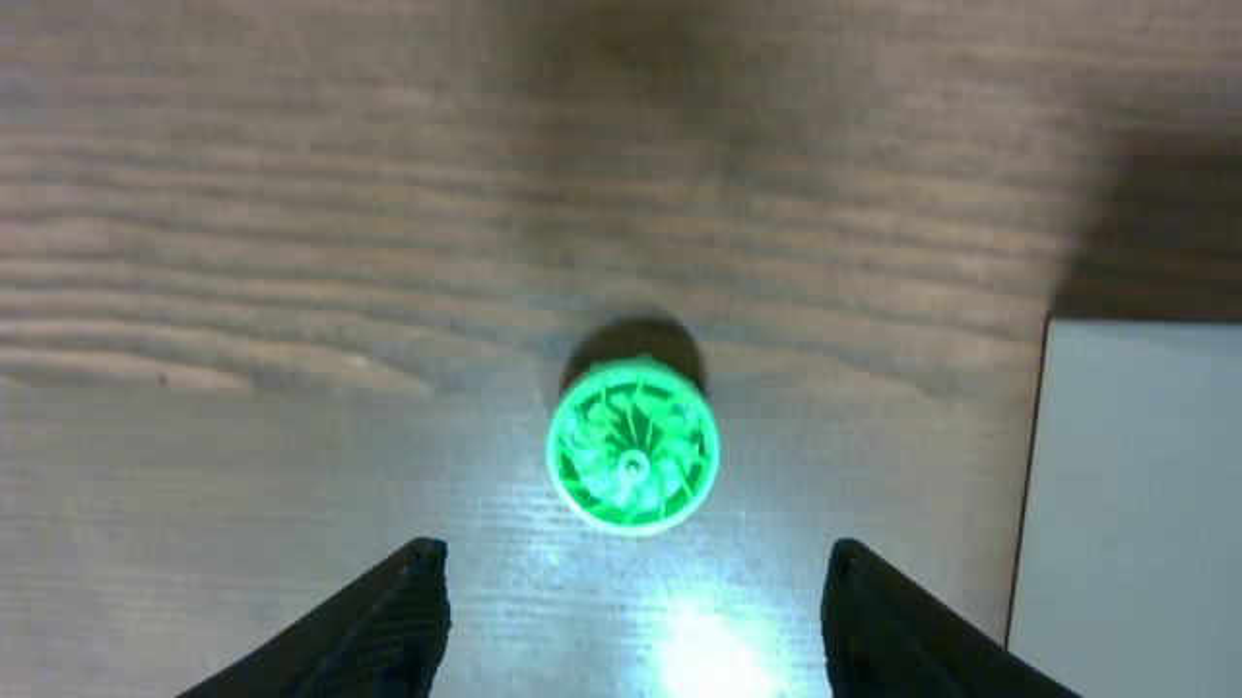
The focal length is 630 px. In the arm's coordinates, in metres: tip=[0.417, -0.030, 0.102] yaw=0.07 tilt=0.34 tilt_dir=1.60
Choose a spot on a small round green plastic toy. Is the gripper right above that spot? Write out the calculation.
Small round green plastic toy: pixel (631, 435)
Going straight down, the gripper lands at: (618, 431)
Error right in the picture ≈ 0.004 m
Error up in the picture ≈ -0.001 m
Picture right, in the arm's axes = (cos(yaw), sin(yaw)) = (cos(0.07), sin(0.07)) = (0.998, 0.070)
Picture up, in the arm's axes = (-sin(yaw), cos(yaw)) = (-0.070, 0.998)
Move = error right × picture right + error up × picture up = 0.004 × (0.998, 0.070) + (-0.001) × (-0.070, 0.998) = (0.004, -0.001) m
Target = tip + move = (0.417, -0.030) + (0.004, -0.001) = (0.421, -0.031) m
Distance to move = √(0.004² + (-0.001)²) = 0.004 m
Lined up (within 0.02 m)? 0.004 < 0.02, so yes
